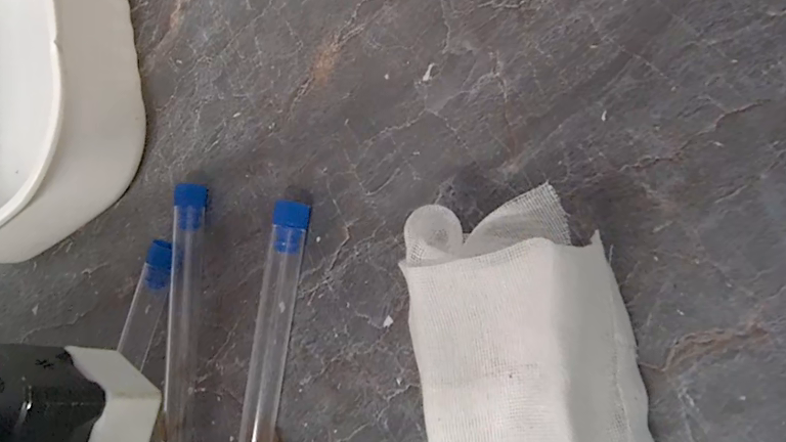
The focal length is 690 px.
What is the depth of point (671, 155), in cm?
22.7
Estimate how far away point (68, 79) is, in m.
0.323
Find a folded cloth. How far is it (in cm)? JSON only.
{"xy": [528, 374], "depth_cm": 20.3}
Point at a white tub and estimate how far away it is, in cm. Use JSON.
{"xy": [92, 23], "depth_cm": 36.0}
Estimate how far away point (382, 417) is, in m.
0.266
